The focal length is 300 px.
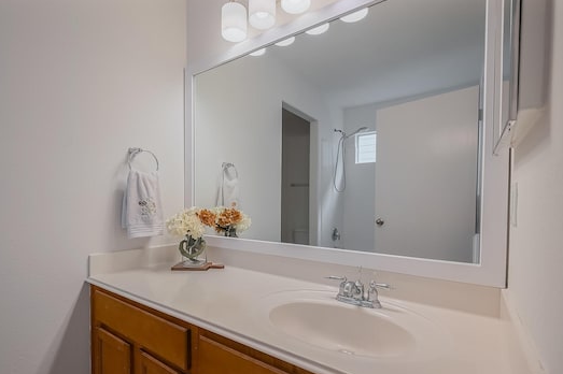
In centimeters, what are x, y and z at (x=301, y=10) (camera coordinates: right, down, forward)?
(8, -75, 133)

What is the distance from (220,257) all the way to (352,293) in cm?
83

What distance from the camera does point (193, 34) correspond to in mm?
1802

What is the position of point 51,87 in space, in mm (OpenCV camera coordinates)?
(-975, -418, 1265)

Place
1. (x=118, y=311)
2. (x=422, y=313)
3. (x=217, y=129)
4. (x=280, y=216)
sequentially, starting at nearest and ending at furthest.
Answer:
(x=422, y=313) → (x=118, y=311) → (x=280, y=216) → (x=217, y=129)

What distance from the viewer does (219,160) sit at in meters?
1.72

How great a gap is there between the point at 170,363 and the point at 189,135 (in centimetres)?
121

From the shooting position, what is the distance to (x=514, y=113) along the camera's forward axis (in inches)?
20.7

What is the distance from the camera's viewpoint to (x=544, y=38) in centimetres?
49

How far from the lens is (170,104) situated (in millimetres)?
1734

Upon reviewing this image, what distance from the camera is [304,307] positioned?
1063 millimetres

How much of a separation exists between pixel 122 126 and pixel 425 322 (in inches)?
60.2

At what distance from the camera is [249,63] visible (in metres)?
1.60

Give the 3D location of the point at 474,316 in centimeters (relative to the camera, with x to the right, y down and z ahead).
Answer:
(59, 40, 93)

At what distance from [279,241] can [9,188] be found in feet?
3.66

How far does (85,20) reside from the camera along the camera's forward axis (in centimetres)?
138

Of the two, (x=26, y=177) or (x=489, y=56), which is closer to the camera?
(x=489, y=56)

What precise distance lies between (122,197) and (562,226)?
1.59m

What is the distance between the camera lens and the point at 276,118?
1.52 metres

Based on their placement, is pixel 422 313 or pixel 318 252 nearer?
pixel 422 313

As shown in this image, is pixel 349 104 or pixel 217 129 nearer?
pixel 349 104

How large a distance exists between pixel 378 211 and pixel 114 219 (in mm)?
1238

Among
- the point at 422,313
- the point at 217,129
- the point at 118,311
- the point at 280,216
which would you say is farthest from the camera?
the point at 217,129
